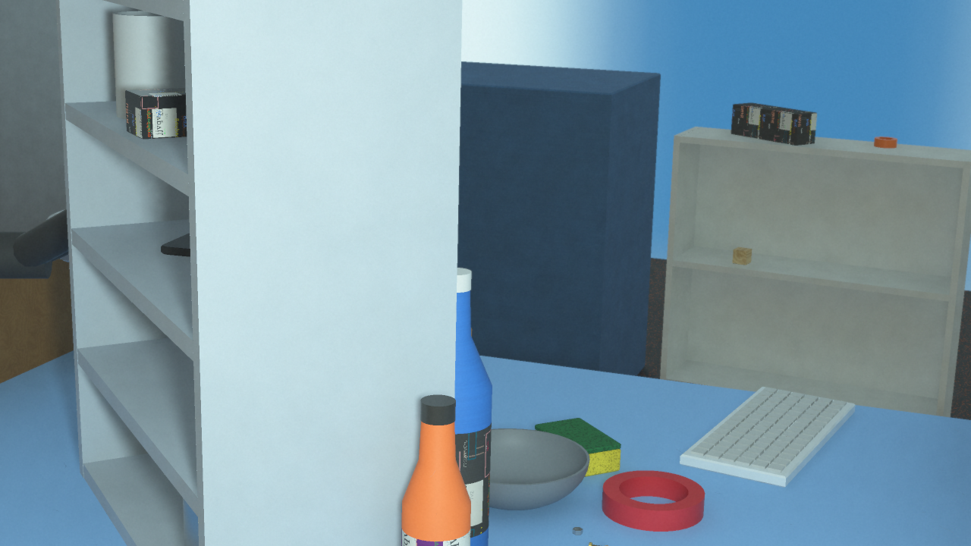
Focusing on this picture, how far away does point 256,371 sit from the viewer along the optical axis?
1.143 meters

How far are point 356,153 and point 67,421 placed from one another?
31.77 inches

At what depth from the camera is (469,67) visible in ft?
14.235

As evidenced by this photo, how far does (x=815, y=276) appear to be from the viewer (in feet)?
10.600

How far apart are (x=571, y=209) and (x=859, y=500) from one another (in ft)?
7.672

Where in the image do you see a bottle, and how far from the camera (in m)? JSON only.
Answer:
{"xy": [436, 483], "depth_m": 1.182}

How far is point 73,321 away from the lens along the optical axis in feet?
5.103

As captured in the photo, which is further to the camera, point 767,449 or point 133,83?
point 767,449

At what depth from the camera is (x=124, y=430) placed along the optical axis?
1.599 meters

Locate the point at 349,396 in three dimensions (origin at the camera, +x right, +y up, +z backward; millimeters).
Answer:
(-116, -106, -1189)

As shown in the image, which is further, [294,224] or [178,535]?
[178,535]

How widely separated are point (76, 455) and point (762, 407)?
2.842 ft

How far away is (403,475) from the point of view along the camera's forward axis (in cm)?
123.3

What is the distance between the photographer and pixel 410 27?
1.137 m

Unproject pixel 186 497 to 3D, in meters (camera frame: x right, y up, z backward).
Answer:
(-0.257, -0.192, -1.197)

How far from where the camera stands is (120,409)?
1387 millimetres

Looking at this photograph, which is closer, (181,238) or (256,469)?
(256,469)

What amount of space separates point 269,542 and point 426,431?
0.164 metres
